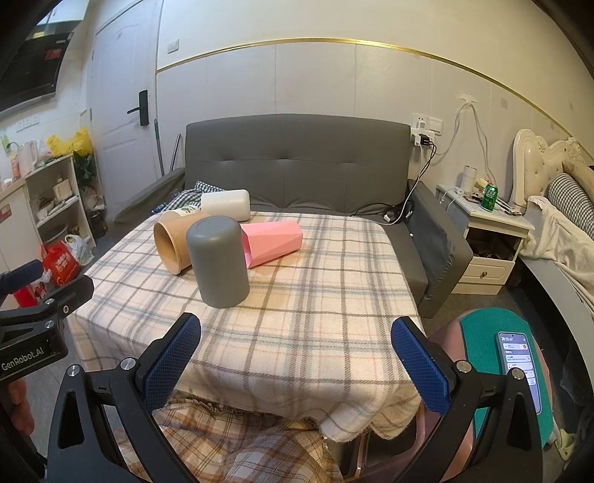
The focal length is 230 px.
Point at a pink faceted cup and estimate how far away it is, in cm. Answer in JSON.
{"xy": [272, 242], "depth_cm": 33.8}
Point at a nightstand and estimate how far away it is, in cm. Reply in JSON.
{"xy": [486, 238], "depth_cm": 97.6}
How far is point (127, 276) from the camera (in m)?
0.315
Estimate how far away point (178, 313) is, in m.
0.260
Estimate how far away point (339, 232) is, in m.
0.450
